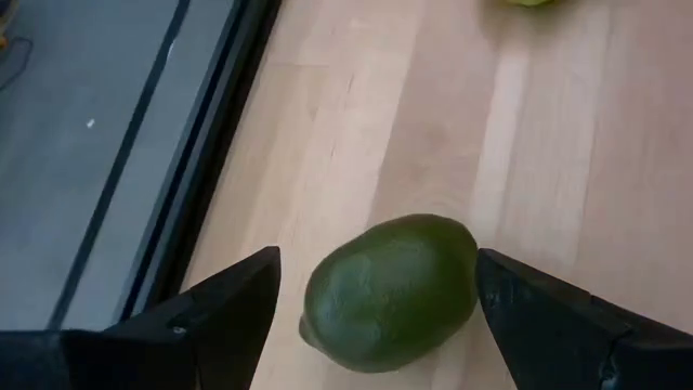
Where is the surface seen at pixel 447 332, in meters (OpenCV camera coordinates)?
(0.034, 0.047, 0.123)

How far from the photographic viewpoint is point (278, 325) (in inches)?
7.04

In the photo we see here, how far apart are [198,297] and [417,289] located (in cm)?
7.6

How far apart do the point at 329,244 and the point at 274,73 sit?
0.12 meters

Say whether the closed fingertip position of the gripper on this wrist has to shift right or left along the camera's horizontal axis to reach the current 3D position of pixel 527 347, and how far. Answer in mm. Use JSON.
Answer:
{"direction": "right", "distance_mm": 31}

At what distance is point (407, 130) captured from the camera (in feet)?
0.61

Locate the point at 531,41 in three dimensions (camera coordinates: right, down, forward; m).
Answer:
(0.094, -0.081, 0.180)

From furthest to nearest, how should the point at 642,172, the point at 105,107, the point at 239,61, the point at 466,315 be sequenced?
the point at 105,107, the point at 239,61, the point at 642,172, the point at 466,315

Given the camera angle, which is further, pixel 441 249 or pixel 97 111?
pixel 97 111

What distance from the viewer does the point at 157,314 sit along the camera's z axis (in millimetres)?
63

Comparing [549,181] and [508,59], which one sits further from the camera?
[508,59]

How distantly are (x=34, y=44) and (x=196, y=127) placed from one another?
8.135 feet

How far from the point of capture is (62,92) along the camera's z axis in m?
1.69

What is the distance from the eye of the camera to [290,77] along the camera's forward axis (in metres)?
0.22

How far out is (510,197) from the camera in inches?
6.37

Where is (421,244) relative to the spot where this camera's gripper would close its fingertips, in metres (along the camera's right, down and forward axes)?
(0.016, -0.003, 0.017)

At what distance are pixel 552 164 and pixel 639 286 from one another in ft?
0.20

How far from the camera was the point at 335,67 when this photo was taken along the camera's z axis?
0.21 m

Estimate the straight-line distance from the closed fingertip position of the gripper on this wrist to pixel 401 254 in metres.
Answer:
0.02

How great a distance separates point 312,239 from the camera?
0.612 feet

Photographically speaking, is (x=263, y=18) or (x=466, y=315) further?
(x=263, y=18)

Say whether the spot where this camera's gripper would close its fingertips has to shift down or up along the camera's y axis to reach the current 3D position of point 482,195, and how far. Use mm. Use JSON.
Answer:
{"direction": "up", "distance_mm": 21}

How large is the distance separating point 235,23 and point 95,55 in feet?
6.42

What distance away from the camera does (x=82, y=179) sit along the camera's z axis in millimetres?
1472

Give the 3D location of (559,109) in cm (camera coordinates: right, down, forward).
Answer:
(10.0, -4.2, 16.6)

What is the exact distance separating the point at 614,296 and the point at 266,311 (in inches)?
5.38

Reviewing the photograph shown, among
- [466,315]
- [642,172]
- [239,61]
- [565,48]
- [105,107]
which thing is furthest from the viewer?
[105,107]
